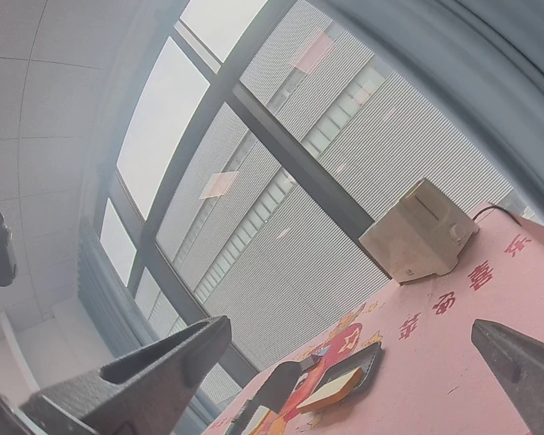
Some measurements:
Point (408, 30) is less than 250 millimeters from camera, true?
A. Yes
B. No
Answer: B
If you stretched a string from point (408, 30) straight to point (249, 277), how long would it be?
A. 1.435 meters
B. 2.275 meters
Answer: A
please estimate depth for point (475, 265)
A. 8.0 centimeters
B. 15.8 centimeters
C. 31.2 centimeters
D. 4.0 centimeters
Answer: C
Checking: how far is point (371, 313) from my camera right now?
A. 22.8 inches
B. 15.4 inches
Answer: A
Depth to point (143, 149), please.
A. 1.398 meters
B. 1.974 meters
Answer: B
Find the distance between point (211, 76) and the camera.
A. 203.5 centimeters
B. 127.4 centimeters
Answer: B
